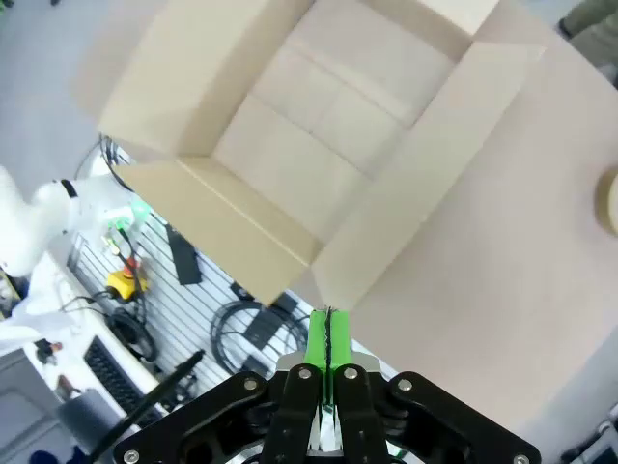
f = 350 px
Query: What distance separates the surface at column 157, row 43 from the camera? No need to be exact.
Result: It's about 34 centimetres away.
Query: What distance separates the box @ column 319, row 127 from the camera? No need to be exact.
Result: It's about 50 centimetres away.
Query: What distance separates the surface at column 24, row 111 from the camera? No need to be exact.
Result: It's about 187 centimetres away.
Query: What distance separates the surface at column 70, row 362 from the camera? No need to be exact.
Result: It's about 94 centimetres away.
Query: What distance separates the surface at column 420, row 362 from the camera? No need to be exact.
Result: It's about 53 centimetres away.
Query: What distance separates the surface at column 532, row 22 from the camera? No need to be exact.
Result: It's about 38 centimetres away.
